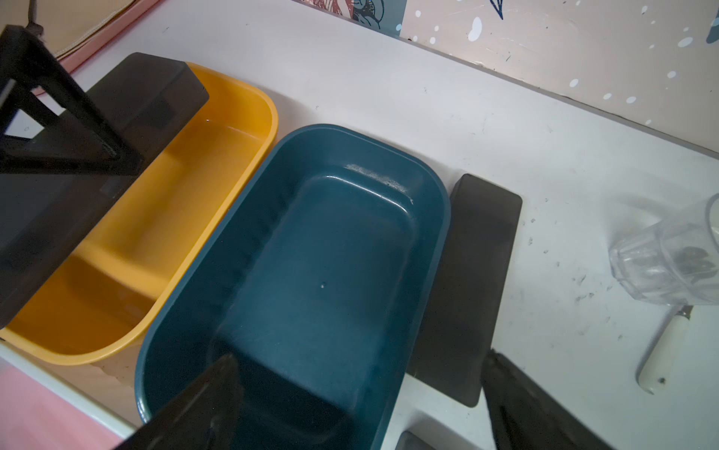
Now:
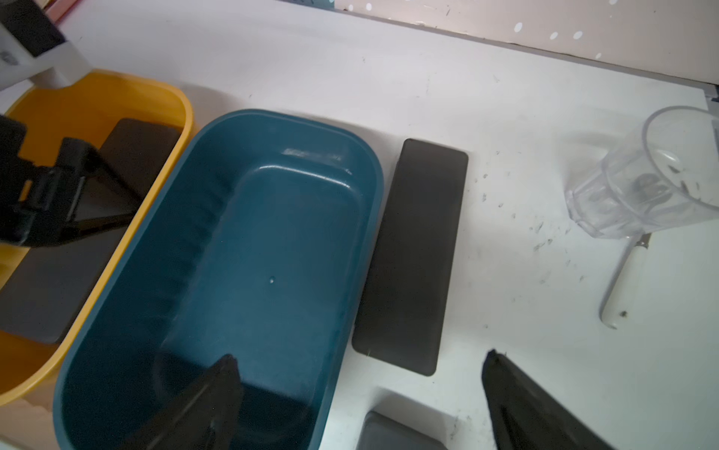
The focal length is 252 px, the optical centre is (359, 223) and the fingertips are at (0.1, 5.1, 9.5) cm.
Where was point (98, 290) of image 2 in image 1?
[181, 271]
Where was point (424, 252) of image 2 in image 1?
[474, 285]
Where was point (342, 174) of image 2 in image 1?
[400, 196]
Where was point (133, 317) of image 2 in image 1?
[201, 300]
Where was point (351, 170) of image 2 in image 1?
[411, 194]
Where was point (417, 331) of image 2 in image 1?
[462, 361]
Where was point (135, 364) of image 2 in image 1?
[195, 344]
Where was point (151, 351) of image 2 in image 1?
[208, 335]
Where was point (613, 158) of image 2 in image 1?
[666, 226]
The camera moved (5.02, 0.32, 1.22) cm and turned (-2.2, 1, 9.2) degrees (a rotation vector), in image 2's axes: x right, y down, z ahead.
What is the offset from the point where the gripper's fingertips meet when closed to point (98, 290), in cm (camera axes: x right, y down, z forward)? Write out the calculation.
In image 1: (181, 271)
Lens distortion: small
With the camera's turn undone = (181, 271) rotated by (2.2, -1, -9.2) degrees = (185, 290)
Shift in x = 185 - 98 = 87 px
Pixels from centre = 185 - 359 = -174 px
Depth = (focal length · move right - pixels from centre · move ahead) / shift = (252 · 5.02 - (-174) · 1.22) / 87 = (1265.04 - (-212.28)) / 87 = 1477.32 / 87 = 17.0 cm
Right of the camera ≈ -17.7 cm
Down from the camera ≈ 4.2 cm
Offset = (right, down, depth) - fingertips = (-17.7, 4.2, 17.0) - (0.1, 5.1, 9.5) = (-17.8, -0.9, 7.5) cm
Would closing now pinch that exact spot? no
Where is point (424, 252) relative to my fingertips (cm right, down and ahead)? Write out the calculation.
In image 1: (474, 285)
Lens distortion: small
With the camera's turn undone = (474, 285) rotated by (2.2, -1, -9.2) degrees = (475, 256)
Shift in x = 475 - 424 = 51 px
Pixels from centre = 475 - 359 = 116 px
Depth = (focal length · move right - pixels from centre · move ahead) / shift = (252 · 5.02 - 116 · 1.22) / 51 = (1265.04 - 141.52) / 51 = 1123.52 / 51 = 22.0 cm
Right of the camera ≈ 5.6 cm
Down from the camera ≈ 2.4 cm
Offset = (right, down, depth) - fingertips = (5.6, 2.4, 22.0) - (0.1, 5.1, 9.5) = (5.5, -2.7, 12.5) cm
Would closing now pinch that exact spot? no
